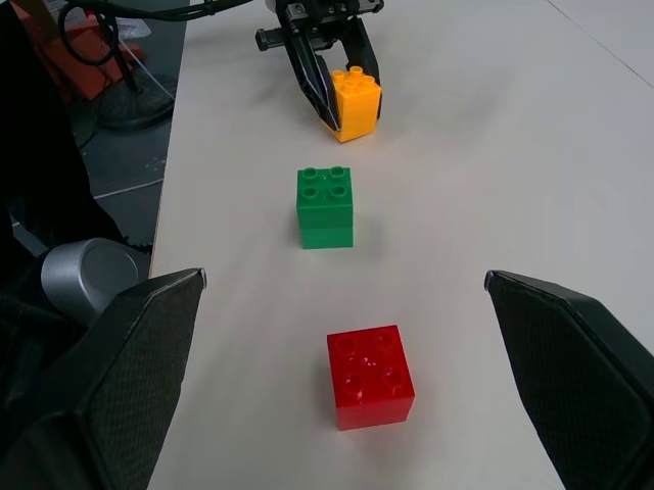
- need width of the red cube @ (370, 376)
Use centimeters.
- 3.0 cm
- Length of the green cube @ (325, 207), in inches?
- 1.8 in
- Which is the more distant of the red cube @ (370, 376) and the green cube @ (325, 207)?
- the green cube
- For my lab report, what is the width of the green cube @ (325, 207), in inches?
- 1.2 in
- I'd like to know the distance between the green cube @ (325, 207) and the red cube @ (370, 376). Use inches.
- 3.6 in
